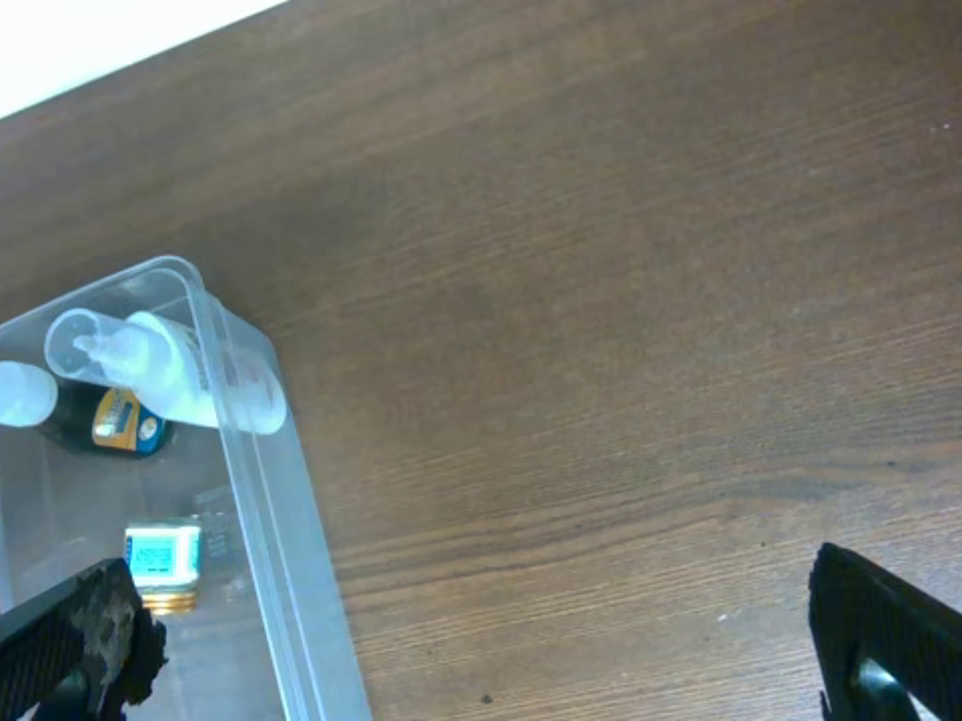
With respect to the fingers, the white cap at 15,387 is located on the left.
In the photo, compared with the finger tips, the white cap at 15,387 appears higher.
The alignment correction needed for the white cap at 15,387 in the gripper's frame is 209 mm to the left and 70 mm down.
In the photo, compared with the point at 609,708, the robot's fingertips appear higher.
